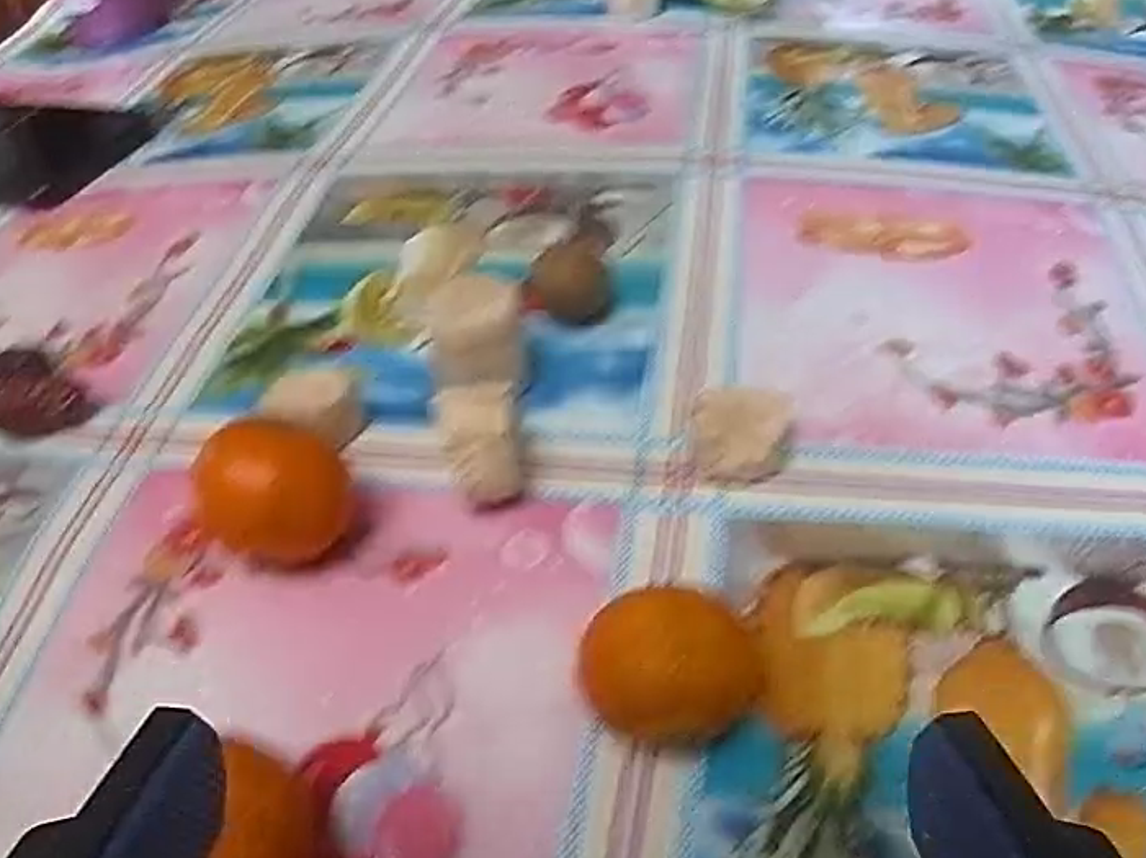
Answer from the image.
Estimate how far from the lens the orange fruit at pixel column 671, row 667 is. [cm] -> 16.2 centimetres
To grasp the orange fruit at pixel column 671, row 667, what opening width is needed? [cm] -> 3.2 centimetres
